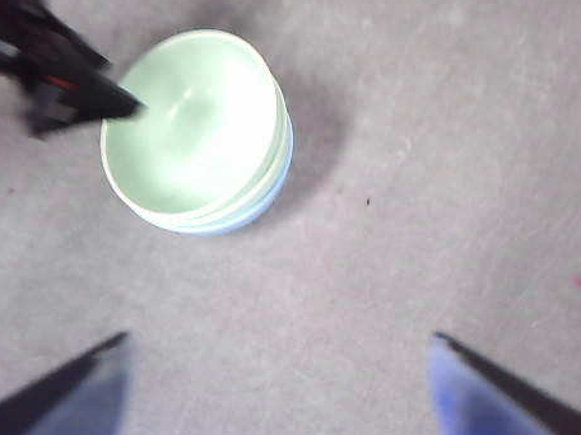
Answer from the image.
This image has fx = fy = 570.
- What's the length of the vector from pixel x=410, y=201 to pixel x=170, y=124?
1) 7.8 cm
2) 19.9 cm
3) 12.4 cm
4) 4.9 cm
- 2) 19.9 cm
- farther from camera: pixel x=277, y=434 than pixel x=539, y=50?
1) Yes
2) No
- 2) No
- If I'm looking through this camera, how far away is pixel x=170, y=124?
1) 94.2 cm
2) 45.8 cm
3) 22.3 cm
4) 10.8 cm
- 2) 45.8 cm
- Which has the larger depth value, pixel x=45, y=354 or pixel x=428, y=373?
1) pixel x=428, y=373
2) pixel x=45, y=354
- 2) pixel x=45, y=354
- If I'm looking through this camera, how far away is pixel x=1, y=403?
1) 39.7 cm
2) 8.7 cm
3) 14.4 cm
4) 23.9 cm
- 2) 8.7 cm
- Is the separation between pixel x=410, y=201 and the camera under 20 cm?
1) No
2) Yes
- 1) No
